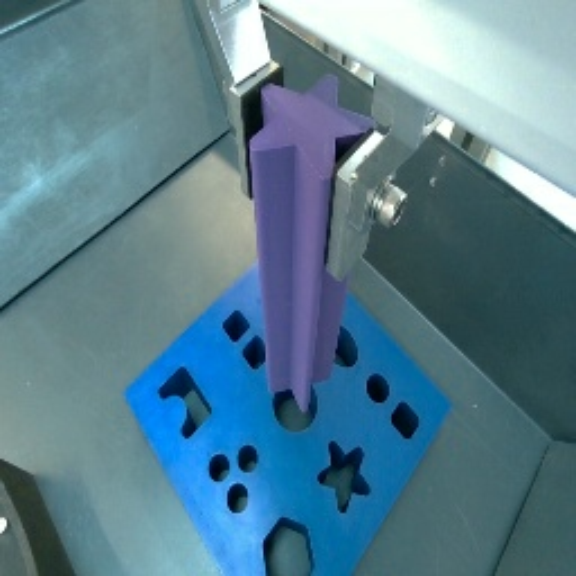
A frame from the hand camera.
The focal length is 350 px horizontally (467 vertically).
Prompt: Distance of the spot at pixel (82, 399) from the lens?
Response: 38.8 centimeters

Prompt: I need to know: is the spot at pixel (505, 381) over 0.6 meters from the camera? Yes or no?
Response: no

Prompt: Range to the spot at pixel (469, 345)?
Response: 40.3 centimeters

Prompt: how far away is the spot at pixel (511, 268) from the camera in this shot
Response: 32.6 centimeters

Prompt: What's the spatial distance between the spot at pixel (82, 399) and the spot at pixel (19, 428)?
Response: 6.5 centimeters

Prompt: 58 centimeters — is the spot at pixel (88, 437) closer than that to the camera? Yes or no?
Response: yes

